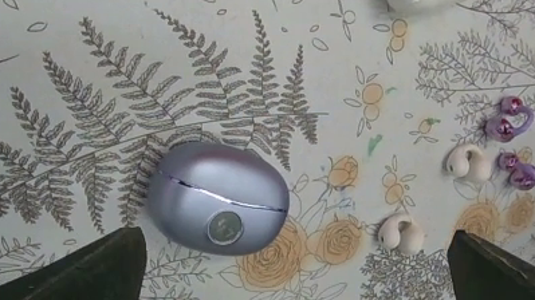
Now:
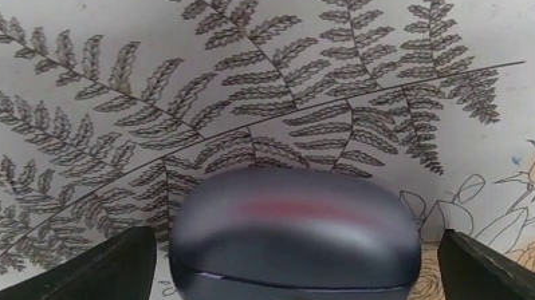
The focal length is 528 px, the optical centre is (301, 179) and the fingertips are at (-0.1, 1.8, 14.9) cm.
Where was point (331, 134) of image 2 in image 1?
[241, 136]
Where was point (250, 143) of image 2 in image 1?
[199, 134]
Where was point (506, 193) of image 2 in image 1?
[317, 188]
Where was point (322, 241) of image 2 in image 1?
[249, 178]
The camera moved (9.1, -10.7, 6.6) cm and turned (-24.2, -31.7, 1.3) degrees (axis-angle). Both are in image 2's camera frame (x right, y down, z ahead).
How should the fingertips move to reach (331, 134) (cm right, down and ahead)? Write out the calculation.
Same point in image 1: (241, 136)
Lens distortion: small
Without the rotation = (241, 136) rotated by (24.2, 31.7, -1.3) degrees = (565, -140)
Parallax in y = -140 - 134 = -274 px
Pixels from centre = -140 - 179 = -319 px
Depth = (focal length * move down - pixels from centre * move ahead) / parallax = (528 * (-10.7) - (-319) * 6.6) / (-274) = (-5649.6 - (-2105.4)) / (-274) = -3544.2 / (-274) = 12.9 cm
Right of the camera = (x - centre x) * depth / focal length = (331 - 301) * 12.9 / 528 = 0.7 cm
Down from the camera = (y - centre y) * depth / focal length = (134 - 179) * 12.9 / 528 = -1.1 cm
Offset = (right, down, depth) - fingertips = (0.7, -1.1, 12.9) - (-0.1, 1.8, 14.9) = (0.8, -2.9, -2.0) cm
Between the fingers? no
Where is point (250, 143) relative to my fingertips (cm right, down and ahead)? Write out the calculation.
Same point in image 1: (199, 134)
Lens distortion: small
Without the rotation = (199, 134) rotated by (24.2, 31.7, -1.3) degrees = (509, -132)
Parallax in y = -132 - 143 = -275 px
Pixels from centre = -132 - 179 = -311 px
Depth = (focal length * move down - pixels from centre * move ahead) / parallax = (528 * (-10.7) - (-311) * 6.6) / (-275) = (-5649.6 - (-2052.6)) / (-275) = -3597 / (-275) = 13.1 cm
Right of the camera = (x - centre x) * depth / focal length = (250 - 301) * 13.1 / 528 = -1.3 cm
Down from the camera = (y - centre y) * depth / focal length = (143 - 179) * 13.1 / 528 = -0.9 cm
Offset = (right, down, depth) - fingertips = (-1.3, -0.9, 13.1) - (-0.1, 1.8, 14.9) = (-1.2, -2.7, -1.8) cm
Between the fingers? no
